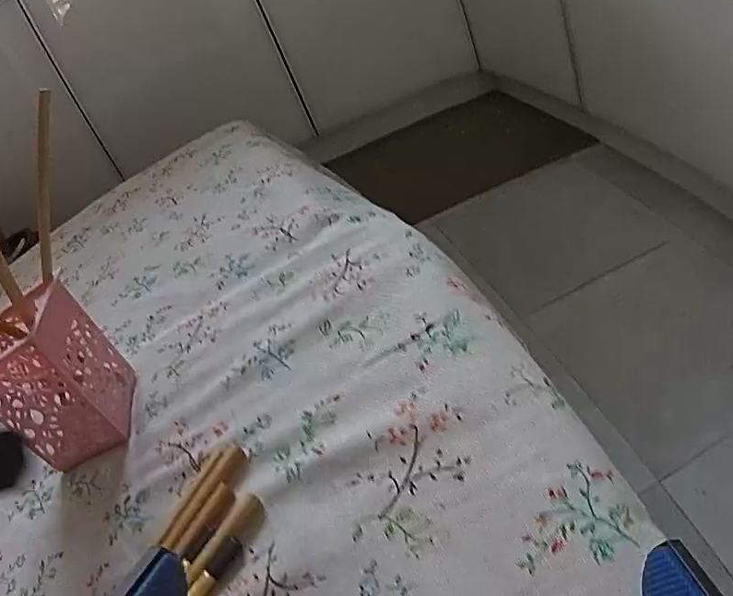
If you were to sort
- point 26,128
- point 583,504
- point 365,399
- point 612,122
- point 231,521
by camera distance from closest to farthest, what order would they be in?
1. point 583,504
2. point 231,521
3. point 365,399
4. point 612,122
5. point 26,128

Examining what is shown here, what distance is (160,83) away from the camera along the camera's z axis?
3.399ft

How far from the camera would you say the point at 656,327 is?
2.112ft

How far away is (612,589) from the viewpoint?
17.1 centimetres

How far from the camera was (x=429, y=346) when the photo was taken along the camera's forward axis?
29.9 cm

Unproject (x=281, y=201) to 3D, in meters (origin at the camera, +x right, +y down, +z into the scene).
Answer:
(-0.076, -0.087, 0.502)

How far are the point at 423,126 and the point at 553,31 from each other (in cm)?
44.7

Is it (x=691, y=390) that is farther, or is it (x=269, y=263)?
(x=691, y=390)

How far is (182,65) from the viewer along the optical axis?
1.032 m

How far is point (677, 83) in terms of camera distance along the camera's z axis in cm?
65.6

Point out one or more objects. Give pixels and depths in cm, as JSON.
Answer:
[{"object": "holder", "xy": [53, 385], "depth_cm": 30.6}]

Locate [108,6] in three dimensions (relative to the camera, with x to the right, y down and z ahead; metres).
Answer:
(-0.498, -0.578, 0.914)

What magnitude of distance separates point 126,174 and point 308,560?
3.506 feet

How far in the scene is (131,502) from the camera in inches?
11.74

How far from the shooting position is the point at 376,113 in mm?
1236

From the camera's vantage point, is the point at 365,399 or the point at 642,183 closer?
the point at 365,399

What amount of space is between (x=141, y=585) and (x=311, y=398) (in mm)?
216

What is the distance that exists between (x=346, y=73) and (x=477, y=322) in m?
1.000
